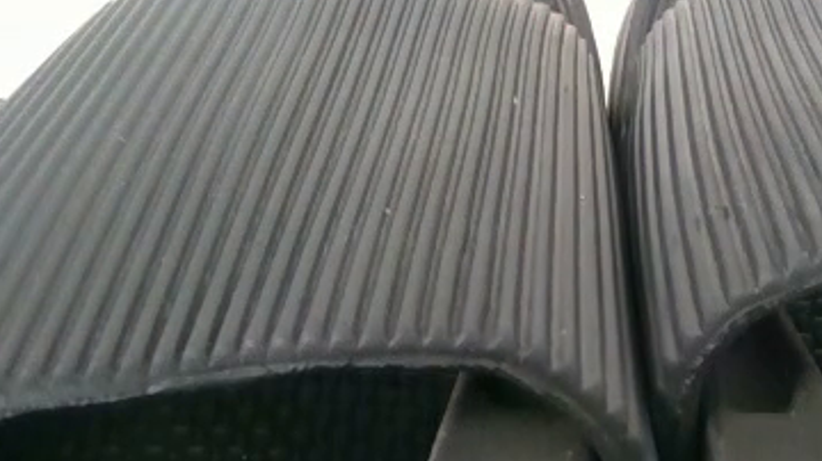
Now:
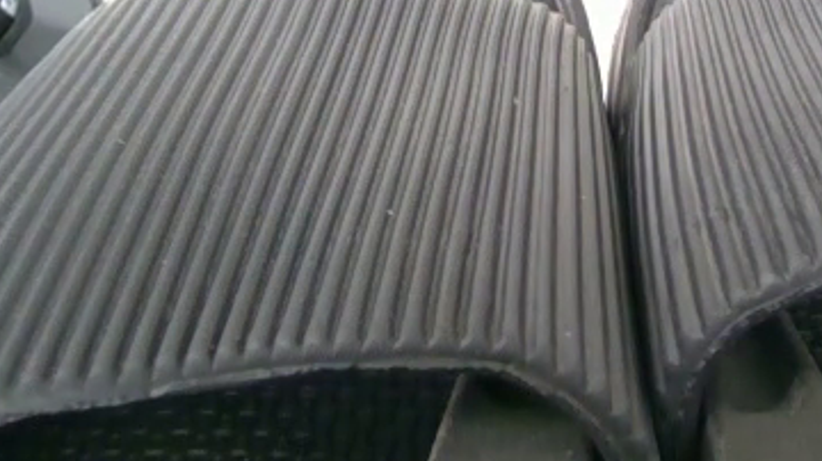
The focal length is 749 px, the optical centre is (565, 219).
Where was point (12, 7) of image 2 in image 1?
hidden
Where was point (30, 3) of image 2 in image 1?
hidden
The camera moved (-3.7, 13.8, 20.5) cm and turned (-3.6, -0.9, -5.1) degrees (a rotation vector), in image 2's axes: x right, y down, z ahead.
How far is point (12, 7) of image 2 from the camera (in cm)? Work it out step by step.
In image 1: hidden, so can't triangulate
Estimated depth ≈ 35.5 cm
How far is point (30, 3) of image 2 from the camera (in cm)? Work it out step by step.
In image 1: hidden, so can't triangulate
Estimated depth ≈ 36.2 cm
